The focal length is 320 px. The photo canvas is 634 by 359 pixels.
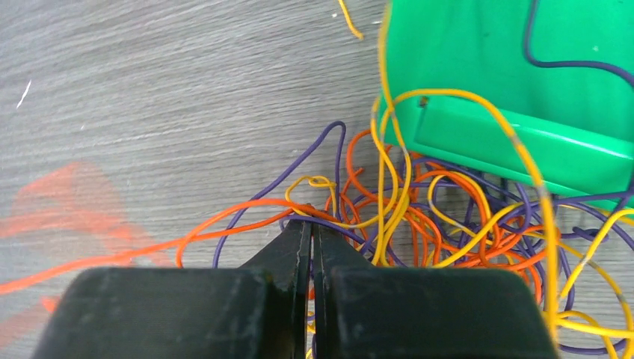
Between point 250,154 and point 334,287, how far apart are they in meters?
0.15

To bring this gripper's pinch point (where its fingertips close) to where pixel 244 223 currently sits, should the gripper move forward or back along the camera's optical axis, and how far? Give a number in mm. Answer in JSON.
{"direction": "forward", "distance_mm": 38}

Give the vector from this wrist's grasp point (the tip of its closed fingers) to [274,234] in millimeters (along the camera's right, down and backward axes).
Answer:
(-22, 13, -32)

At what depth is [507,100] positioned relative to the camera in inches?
5.39

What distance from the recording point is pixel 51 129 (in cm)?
22.9

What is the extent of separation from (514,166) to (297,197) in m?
0.10

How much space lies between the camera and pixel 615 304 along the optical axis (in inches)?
5.34

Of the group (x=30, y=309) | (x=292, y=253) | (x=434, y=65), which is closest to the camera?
(x=292, y=253)

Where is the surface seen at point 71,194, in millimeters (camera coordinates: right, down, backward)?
(-177, 10, -229)

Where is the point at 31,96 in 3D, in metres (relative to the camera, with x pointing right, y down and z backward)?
(-0.209, -0.061, -0.233)

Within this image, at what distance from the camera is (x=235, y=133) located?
0.18 m

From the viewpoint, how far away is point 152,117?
201mm

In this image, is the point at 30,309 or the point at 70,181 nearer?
the point at 70,181

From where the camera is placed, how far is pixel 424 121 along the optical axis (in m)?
0.11

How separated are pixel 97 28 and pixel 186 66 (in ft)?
0.25

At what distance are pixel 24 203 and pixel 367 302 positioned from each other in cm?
31.5

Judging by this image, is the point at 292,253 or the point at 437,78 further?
the point at 437,78

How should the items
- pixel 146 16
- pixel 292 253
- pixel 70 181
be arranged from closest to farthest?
pixel 292 253
pixel 146 16
pixel 70 181

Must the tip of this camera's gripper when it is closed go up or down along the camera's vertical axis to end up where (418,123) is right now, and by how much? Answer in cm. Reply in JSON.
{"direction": "up", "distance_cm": 3.7}

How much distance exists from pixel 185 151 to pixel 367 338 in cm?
18.9

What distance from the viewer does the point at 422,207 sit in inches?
5.85

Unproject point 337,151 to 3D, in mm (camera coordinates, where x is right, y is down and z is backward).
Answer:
(10, -15, -166)

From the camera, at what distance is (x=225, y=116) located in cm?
18.5

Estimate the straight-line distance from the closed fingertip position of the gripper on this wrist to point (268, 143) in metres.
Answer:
0.05

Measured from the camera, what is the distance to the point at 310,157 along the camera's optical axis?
0.562ft

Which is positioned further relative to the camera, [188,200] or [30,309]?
[30,309]

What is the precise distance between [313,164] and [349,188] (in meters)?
0.02
